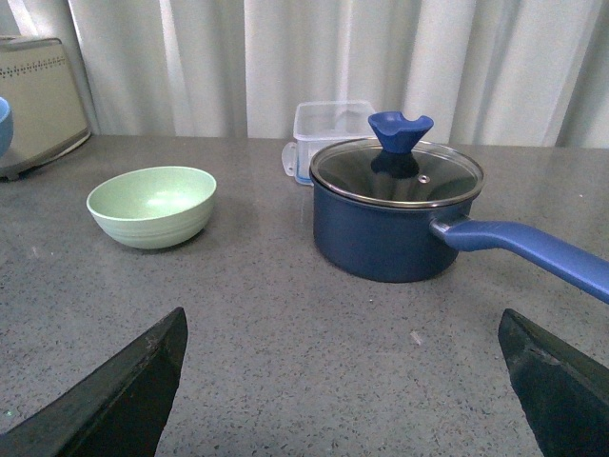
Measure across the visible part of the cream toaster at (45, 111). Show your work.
True size ≈ 21.3 cm
Edge pixels: (45, 38), (45, 163)
Size in pixels = 163 − 38 = 125 px
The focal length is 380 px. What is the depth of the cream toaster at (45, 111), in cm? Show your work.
Distance = focal length × true size / size in pixels = 380 × 21.3 / 125 = 64.8 cm
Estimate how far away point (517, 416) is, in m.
0.25
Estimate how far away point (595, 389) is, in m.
0.07
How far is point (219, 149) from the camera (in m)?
0.70
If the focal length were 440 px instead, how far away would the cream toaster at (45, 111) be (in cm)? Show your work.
Distance = focal length × true size / size in pixels = 440 × 21.3 / 125 = 75.0 cm
